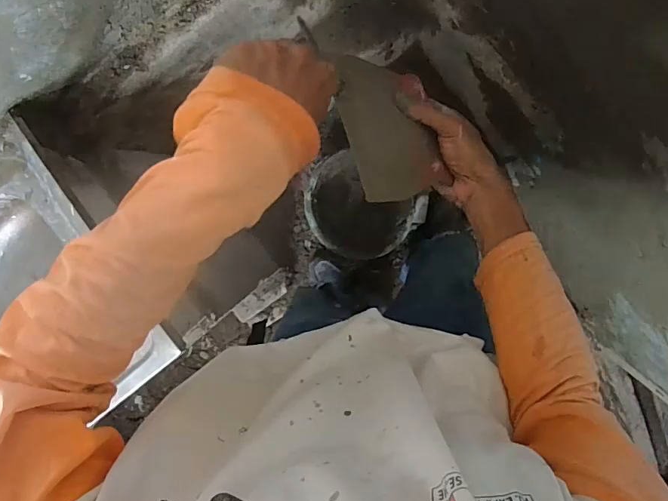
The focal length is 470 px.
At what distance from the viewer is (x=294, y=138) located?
27.8 centimetres

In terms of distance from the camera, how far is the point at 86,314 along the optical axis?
26.0 cm

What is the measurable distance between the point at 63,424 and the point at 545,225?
1.219 m

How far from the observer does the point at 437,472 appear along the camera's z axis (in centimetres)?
23.8

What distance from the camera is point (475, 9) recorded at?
2.428 ft

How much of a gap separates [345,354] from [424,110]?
27.2 centimetres

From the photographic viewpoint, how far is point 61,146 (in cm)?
67.4

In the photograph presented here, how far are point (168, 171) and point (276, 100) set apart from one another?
78 millimetres

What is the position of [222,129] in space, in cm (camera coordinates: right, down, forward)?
(-6.3, -7.3, 26.3)

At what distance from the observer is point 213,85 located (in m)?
0.279

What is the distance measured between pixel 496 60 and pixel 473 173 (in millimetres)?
509

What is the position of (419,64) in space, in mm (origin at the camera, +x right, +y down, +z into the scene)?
(244, -518, 1206)

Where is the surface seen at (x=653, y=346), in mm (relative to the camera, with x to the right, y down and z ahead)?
(668, 156, 783)

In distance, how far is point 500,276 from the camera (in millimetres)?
458

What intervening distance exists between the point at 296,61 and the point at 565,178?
755 mm

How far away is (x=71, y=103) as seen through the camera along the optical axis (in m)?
0.665

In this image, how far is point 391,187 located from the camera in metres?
0.457
